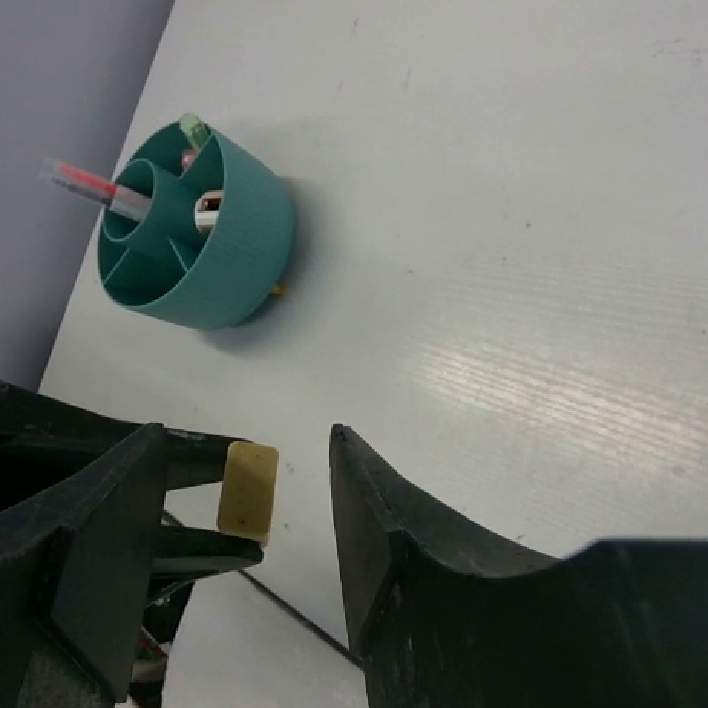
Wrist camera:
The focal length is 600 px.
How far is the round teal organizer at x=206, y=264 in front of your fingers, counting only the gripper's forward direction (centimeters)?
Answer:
~23.1 cm
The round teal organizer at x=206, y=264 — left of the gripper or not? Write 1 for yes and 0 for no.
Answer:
1
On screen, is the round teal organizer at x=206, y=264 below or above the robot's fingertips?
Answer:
above
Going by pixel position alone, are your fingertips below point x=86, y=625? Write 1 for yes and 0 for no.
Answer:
0
